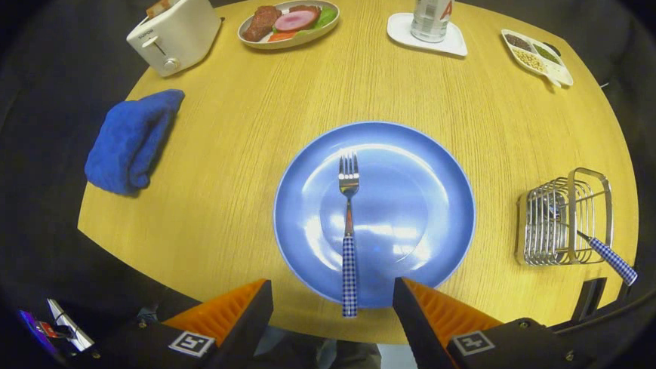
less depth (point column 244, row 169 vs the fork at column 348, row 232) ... fork at column 348, row 232
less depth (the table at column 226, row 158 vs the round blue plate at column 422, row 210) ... round blue plate
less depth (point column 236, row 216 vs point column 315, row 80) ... point column 236, row 216
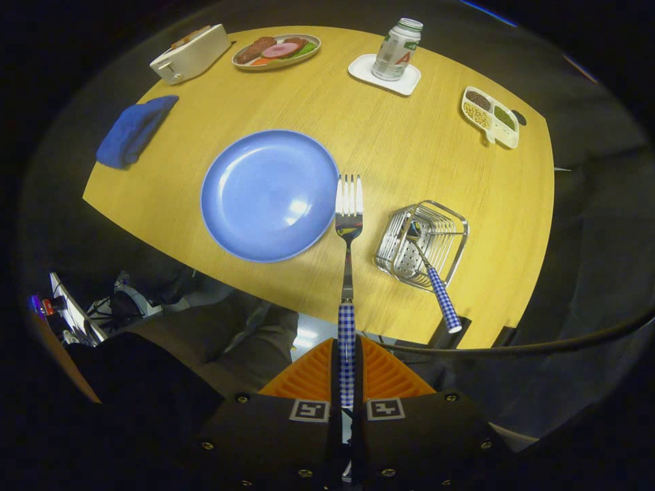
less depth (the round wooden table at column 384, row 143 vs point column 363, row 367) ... point column 363, row 367
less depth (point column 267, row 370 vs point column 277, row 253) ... point column 277, row 253
